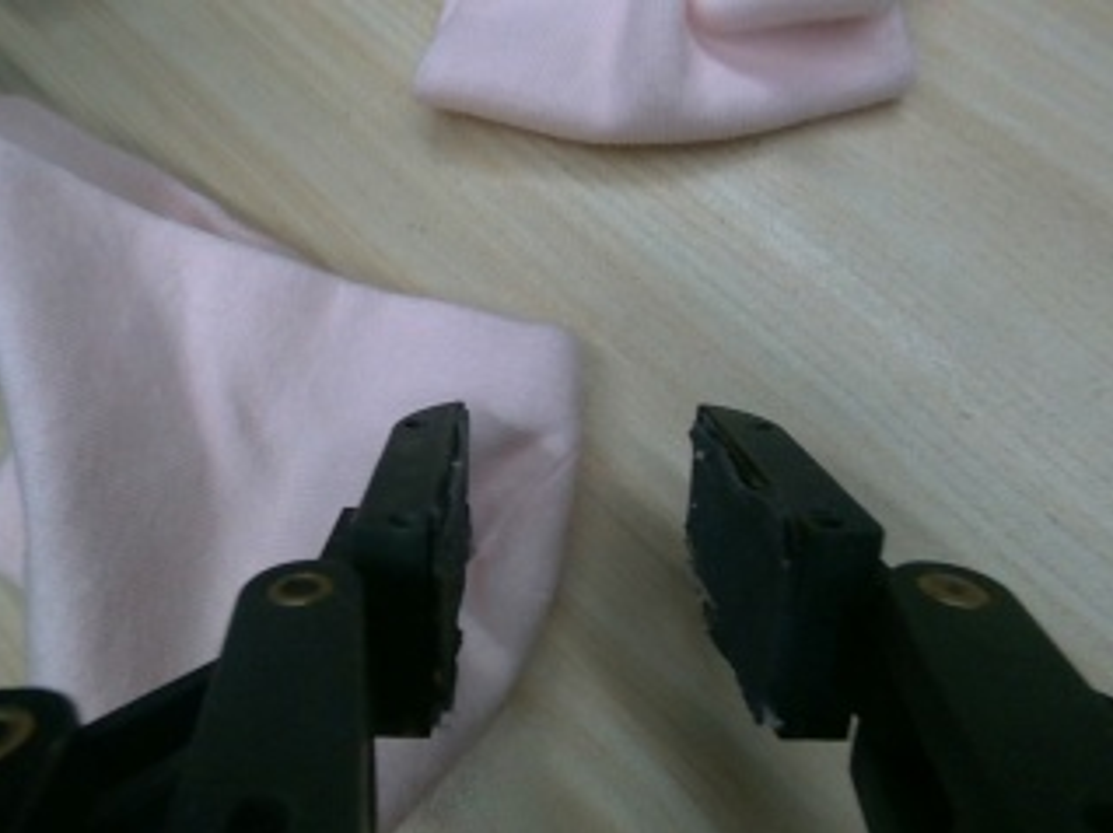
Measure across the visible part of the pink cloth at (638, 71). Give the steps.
Physical span ≈ 7.9 cm
Opposite edges: (421, 71), (911, 71)
Span in the image = 911 - 421 = 490 px
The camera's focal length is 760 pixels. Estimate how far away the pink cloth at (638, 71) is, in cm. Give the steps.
Depth = focal length * physical span / span in the image = 760 * 7.9 / 490 = 12.3 cm
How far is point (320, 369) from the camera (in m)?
0.12
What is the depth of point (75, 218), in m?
0.10
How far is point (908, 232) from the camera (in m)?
0.12
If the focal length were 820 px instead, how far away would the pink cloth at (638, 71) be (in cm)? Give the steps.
Depth = focal length * physical span / span in the image = 820 * 7.9 / 490 = 13.2 cm
